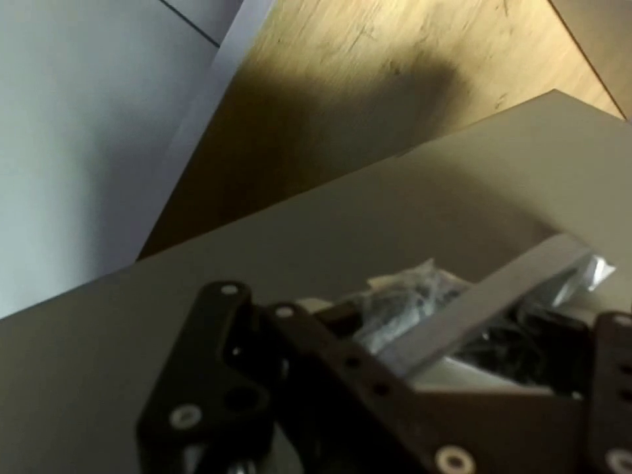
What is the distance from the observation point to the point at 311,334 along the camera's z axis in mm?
108

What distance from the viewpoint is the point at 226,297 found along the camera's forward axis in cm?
12.4

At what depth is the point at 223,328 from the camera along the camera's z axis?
0.11 meters

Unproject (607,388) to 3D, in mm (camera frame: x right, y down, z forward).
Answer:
(52, 27, 86)

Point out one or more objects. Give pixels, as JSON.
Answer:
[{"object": "grey bar handle", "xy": [490, 292]}]

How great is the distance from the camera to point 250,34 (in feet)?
0.83

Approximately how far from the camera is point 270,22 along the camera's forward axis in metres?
0.25

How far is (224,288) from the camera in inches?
5.07

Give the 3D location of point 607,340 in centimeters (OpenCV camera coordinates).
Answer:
(6.1, 2.2, 10.1)

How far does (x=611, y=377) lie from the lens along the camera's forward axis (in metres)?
0.09

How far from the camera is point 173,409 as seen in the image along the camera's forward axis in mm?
86
